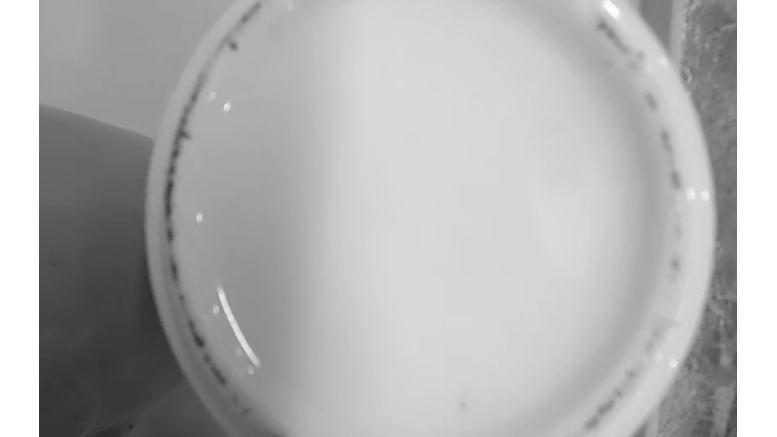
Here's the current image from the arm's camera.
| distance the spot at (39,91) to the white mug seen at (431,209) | 153mm. |
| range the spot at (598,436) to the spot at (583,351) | 11mm. |
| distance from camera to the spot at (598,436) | 76mm. |
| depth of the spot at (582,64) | 75mm. |
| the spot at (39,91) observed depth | 168mm. |
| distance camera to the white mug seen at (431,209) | 76mm. |
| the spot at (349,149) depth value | 77mm. |
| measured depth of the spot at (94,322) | 105mm. |
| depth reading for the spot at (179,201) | 77mm. |
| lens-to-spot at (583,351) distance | 75mm. |
